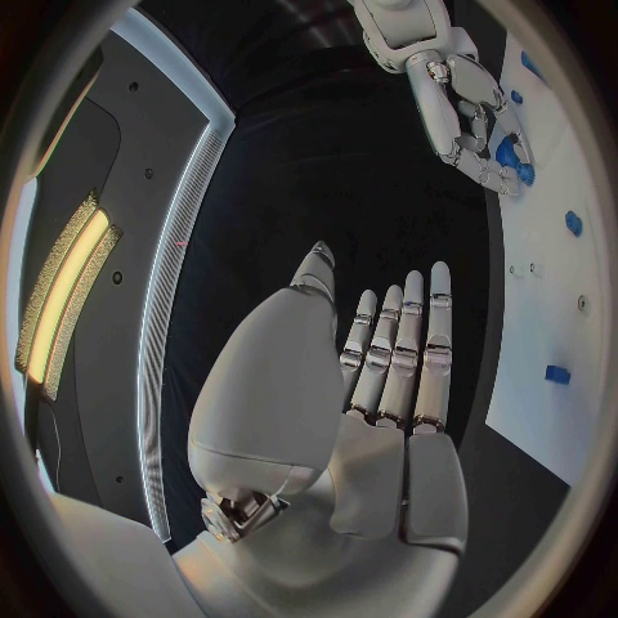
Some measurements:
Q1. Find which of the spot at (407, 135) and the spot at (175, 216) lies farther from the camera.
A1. spot at (175, 216)

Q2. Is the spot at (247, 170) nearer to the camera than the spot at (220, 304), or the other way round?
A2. spot at (220, 304)

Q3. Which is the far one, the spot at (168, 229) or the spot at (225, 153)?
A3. spot at (225, 153)

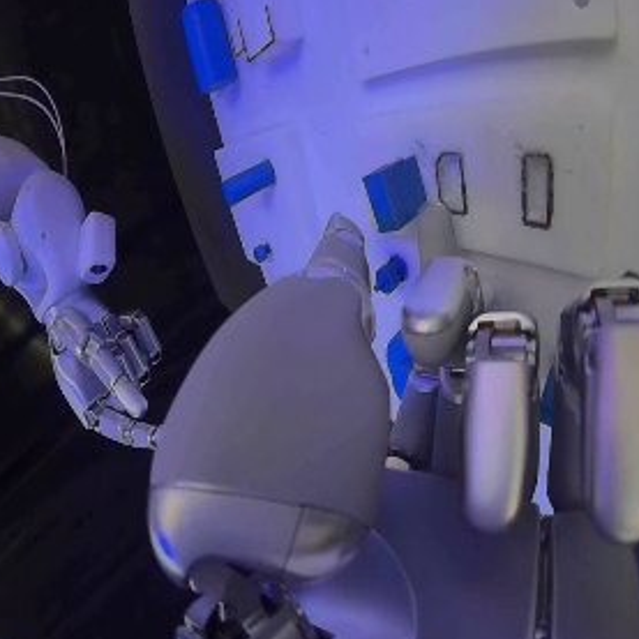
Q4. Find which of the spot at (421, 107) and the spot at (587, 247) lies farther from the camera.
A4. spot at (421, 107)

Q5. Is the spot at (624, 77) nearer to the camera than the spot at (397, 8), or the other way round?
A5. spot at (624, 77)

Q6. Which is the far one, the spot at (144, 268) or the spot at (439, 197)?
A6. spot at (144, 268)

